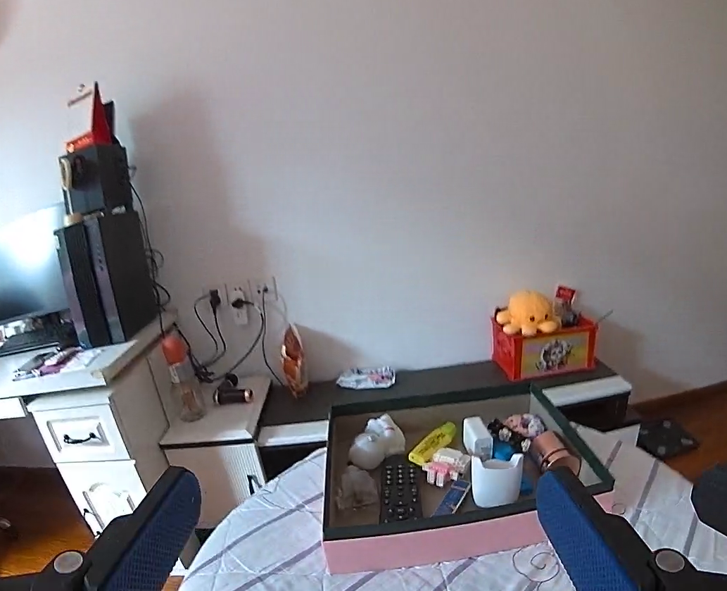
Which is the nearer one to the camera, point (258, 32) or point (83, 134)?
point (83, 134)

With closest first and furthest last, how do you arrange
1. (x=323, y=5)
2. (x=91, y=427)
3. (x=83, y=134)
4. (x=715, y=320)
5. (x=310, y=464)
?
(x=310, y=464) < (x=91, y=427) < (x=83, y=134) < (x=323, y=5) < (x=715, y=320)

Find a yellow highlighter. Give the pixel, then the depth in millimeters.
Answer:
(431, 439), 498 millimeters

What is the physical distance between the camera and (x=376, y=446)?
47.6 centimetres

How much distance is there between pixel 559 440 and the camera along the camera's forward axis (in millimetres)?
430

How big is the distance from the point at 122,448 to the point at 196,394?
316 millimetres

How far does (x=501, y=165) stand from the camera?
1.39 m

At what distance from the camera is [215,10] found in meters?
1.22

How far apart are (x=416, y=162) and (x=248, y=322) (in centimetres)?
77.3

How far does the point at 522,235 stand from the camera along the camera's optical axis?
1446 millimetres

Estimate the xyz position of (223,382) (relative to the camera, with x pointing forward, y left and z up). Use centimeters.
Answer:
(138.2, 47.1, -28.2)

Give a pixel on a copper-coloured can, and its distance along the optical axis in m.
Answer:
(552, 448), 0.418 m

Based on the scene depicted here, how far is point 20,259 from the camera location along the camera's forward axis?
1.19m

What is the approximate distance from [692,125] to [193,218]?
2.04 meters

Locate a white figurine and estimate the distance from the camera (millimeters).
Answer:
(373, 441), 479 millimeters

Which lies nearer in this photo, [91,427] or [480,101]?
[91,427]

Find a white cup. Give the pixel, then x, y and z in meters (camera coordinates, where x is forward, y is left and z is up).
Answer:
(496,480), at (0.387, -0.133, -0.180)

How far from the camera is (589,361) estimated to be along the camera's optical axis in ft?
4.36

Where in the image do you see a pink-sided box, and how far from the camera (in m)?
(431,546), 0.334 m

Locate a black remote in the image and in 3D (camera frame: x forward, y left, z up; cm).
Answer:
(402, 498), at (41.2, -4.1, -20.8)

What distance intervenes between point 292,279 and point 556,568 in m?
1.24

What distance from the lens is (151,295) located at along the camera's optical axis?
1.32m

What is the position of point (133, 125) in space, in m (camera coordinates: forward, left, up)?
(1.283, 0.794, 0.615)
